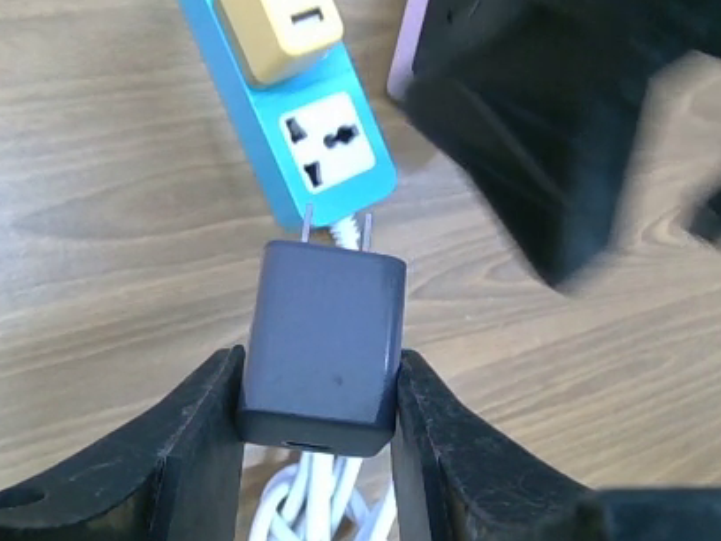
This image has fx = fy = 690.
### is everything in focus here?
No, the image is a bit soft overall and the dark object at the upper right is clearly blurred.

### Compute the depth of the surface at 683,338 in camera coordinates.
approximately 0.413 meters

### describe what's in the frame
A black gripper holds a dark two-pin charger plug over a wood-grain surface, near a blue power strip with a yellowish adapter plugged in, a white cable, and a blurry dark object at the upper right.

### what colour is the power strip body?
Light blue

### Who is nearer to the camera, the dark plug at pixel 322,352 or the teal power strip at pixel 246,117?
the dark plug

